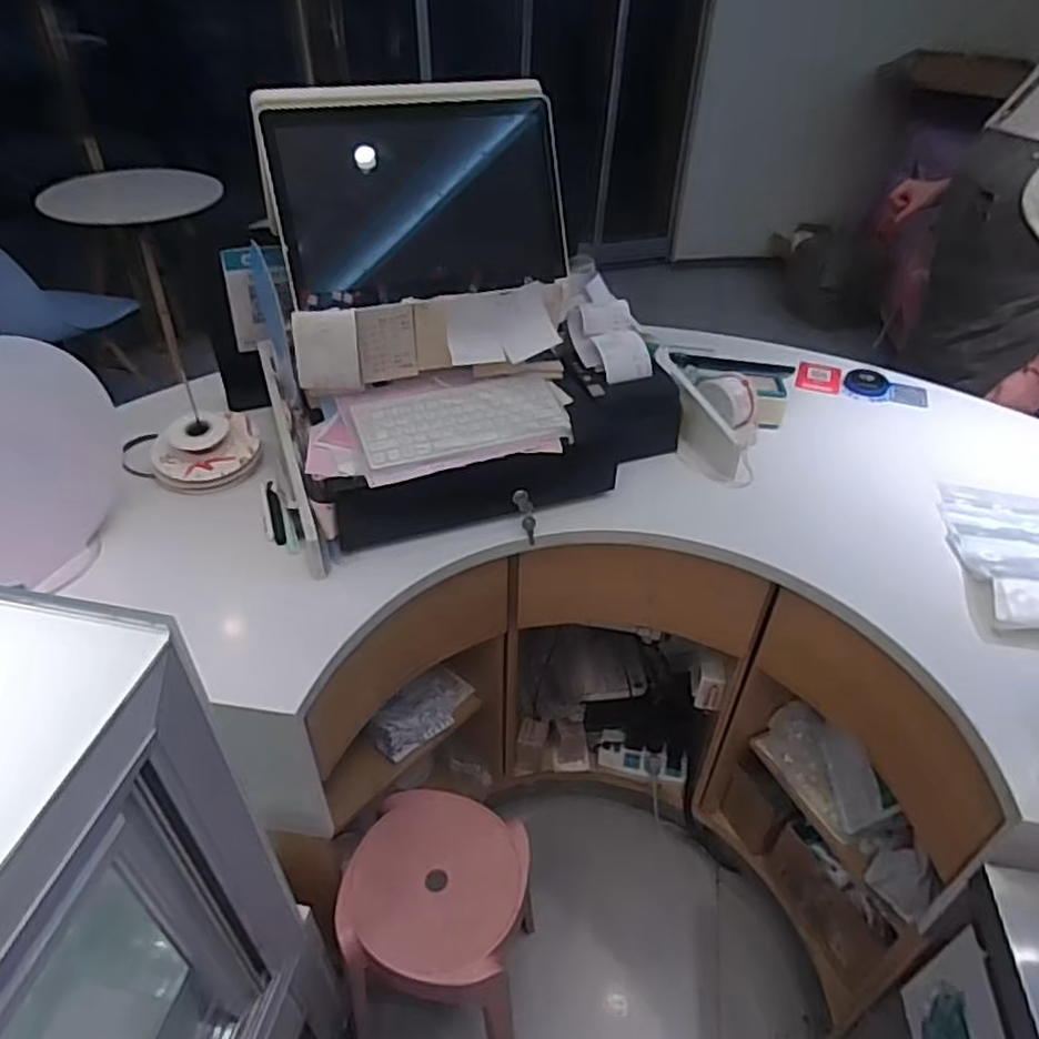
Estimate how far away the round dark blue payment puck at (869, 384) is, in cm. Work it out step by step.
Edges: (844, 378), (889, 388)
Physical span: about 8.9 cm
Span in the image = sqrt((889 - 844)^2 + (388 - 378)^2) = 46 px
Focal length: about 710 px
Distance from the camera = focal length * physical span / span in the image = 710 * 8.9 / 46 = 137.4 cm
